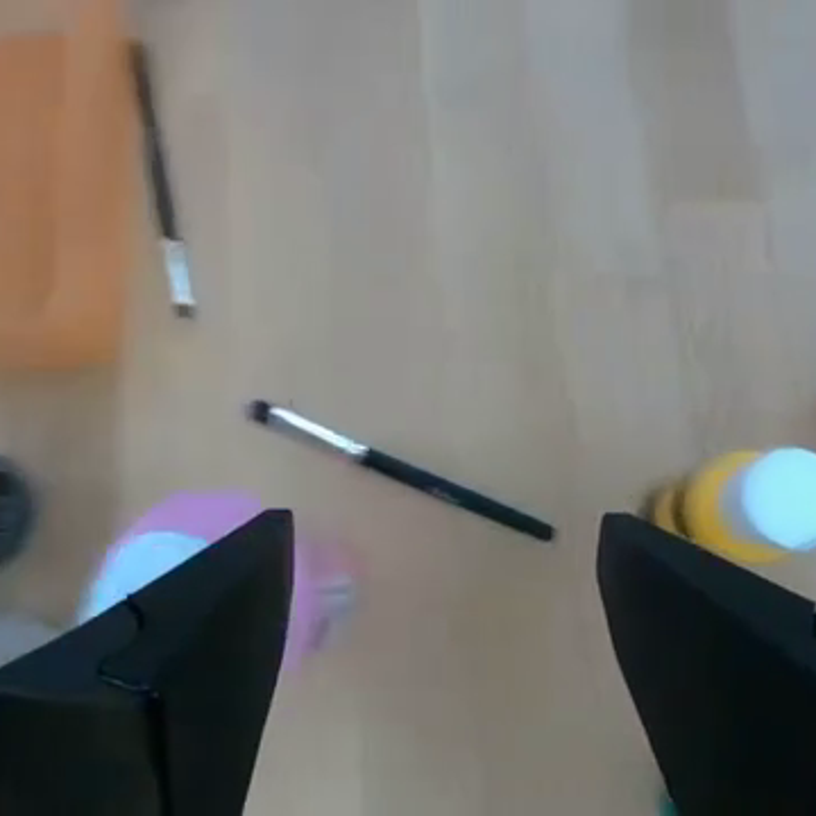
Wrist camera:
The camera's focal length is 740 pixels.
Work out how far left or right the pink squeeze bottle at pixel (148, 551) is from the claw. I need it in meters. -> 0.053 m left to line up with the pink squeeze bottle at pixel (148, 551).
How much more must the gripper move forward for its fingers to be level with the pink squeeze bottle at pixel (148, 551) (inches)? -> 1.0 in.
